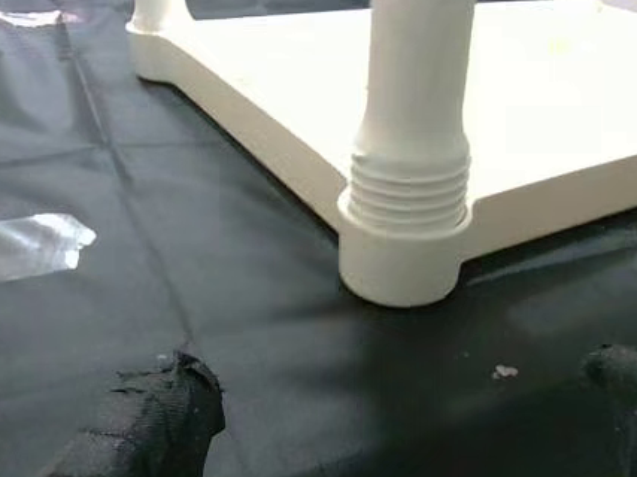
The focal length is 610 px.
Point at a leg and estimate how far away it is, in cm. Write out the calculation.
Position in the image: (403, 209)
Opposite edges: (358, 131), (463, 135)
Size in pixels = √((463 − 358)² + (135 − 131)²) = 105 px
Physical size ≈ 4.1 cm
Depth = focal length × physical size ÷ size in pixels = 610 × 4.1 ÷ 105 = 23.8 cm
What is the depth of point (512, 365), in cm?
24.1
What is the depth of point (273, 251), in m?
0.293
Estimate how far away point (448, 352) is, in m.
0.244
